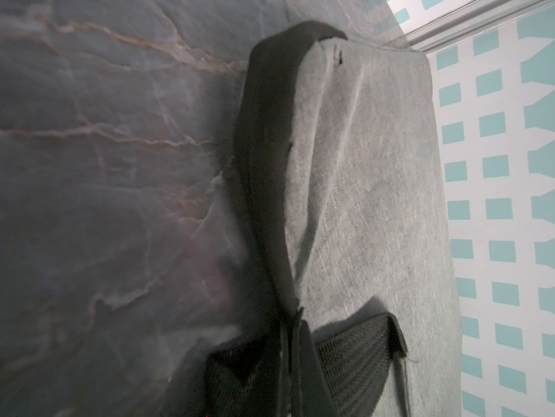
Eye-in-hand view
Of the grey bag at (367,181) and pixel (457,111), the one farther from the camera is pixel (457,111).
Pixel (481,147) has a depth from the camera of 35.6 cm.
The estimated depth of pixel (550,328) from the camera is 31.2 cm.
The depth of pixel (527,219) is 32.3 cm.
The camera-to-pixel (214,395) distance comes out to 7.5 cm.
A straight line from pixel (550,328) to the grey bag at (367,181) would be 41.0 cm long.
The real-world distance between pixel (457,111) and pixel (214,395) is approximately 48.7 cm.
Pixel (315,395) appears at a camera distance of 6.1 cm.
